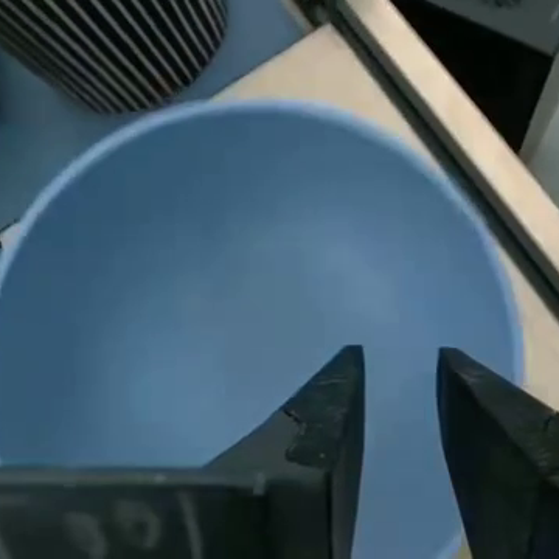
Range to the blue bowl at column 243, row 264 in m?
Roughly 0.220m
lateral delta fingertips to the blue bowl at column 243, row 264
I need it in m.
Left: 0.058m
